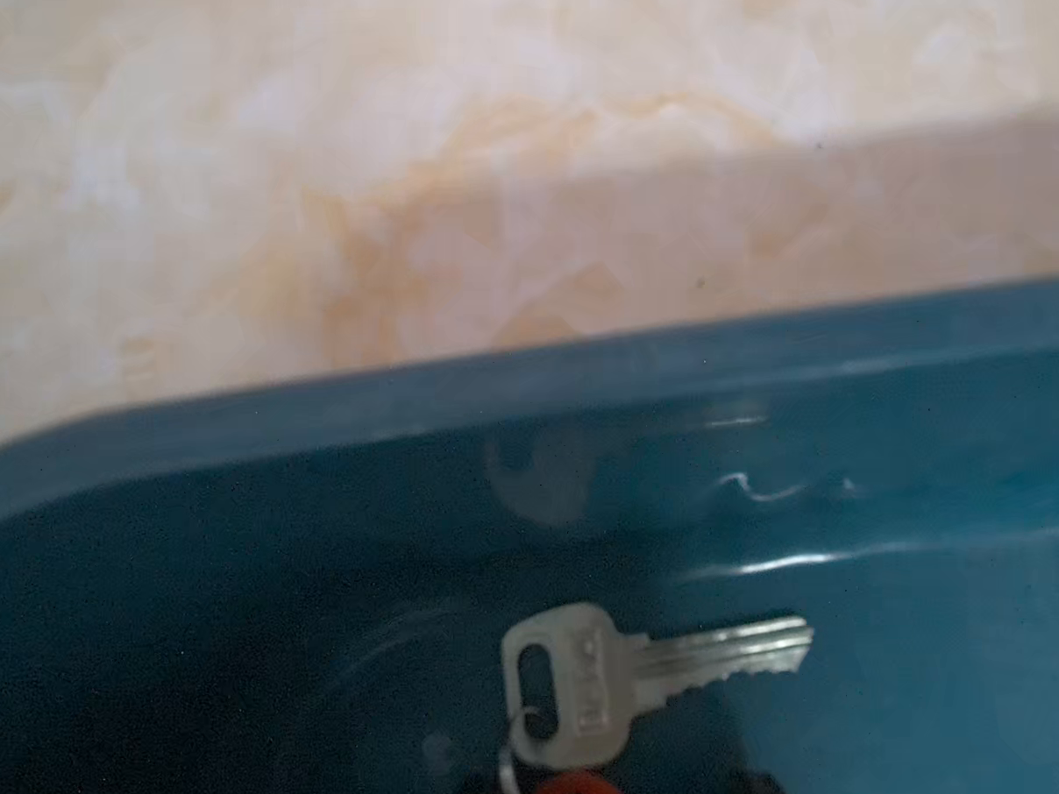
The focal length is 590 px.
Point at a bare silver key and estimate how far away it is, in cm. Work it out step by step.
Location: (617, 677)
Endpoints: (506, 692), (800, 662)
Apparent size = √((800 - 506)² + (692 - 662)²) = 296 px
Real size ≈ 5.0 cm
Distance = focal length × real size / apparent size = 590 × 5.0 / 296 = 10.0 cm
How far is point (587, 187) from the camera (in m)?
0.122
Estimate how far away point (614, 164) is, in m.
0.123
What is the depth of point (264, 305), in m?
0.119
